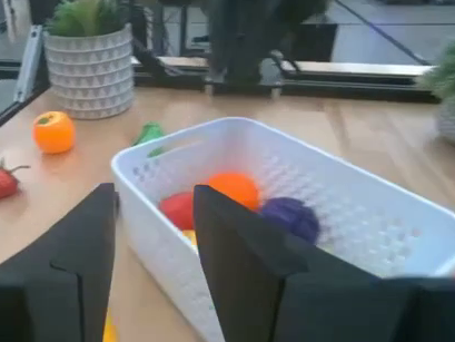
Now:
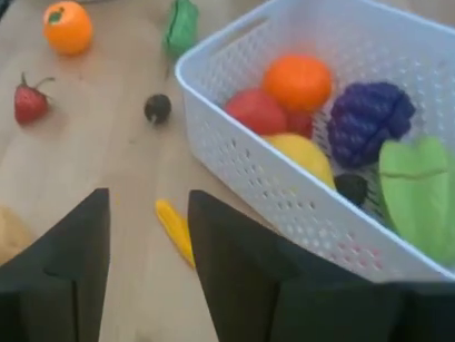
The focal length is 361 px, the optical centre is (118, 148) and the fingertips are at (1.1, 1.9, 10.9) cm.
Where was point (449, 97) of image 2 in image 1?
[346, 216]
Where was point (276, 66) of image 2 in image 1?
[213, 179]
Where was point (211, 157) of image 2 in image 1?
[142, 249]
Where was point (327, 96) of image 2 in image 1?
[254, 207]
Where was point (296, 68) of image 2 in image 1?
[229, 182]
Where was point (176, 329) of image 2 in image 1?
out of view
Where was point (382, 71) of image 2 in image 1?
[296, 191]
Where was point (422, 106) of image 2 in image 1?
[329, 224]
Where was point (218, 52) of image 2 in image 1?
[156, 156]
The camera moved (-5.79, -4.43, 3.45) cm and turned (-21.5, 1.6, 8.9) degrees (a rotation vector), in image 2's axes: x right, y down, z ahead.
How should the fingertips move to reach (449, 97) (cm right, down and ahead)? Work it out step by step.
Match in image 1: (346, 216)
Lens distortion: small
Without the rotation = (346, 216) rotated by (21.5, -1.6, -8.9) degrees = (333, 44)
Parallax in x = 333 - 449 = -116 px
Pixels from centre = 333 - 118 = 215 px
Depth = (focal length * move right - pixels from centre * move ahead) / parallax = (361 * (-5.79) - 215 * 3.45) / (-116) = (-2090.19 - 741.75) / (-116) = -2831.94 / (-116) = 24.4 cm
Right of the camera ~ 22.7 cm
Down from the camera ~ -3.5 cm
From the fingertips = (right, down, depth) - fingertips = (22.7, -3.5, 24.4) - (1.1, 1.9, 10.9) = (21.6, -5.4, 13.5) cm
Between the fingers? no
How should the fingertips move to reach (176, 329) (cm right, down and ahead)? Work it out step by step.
Match in image 1: out of view, so can't triangulate
Depth by eye ~ 22.3 cm
Right of the camera = (x - centre x) * depth / focal length = (176 - 118) * 22.3 / 361 = 3.6 cm
Down from the camera = (y - centre y) * depth / focal length = (329 - 148) * 22.3 / 361 = 11.2 cm
From the fingertips = (right, down, depth) - fingertips = (3.6, 11.2, 22.3) - (1.1, 1.9, 10.9) = (2.5, 9.3, 11.4) cm
Between the fingers? no
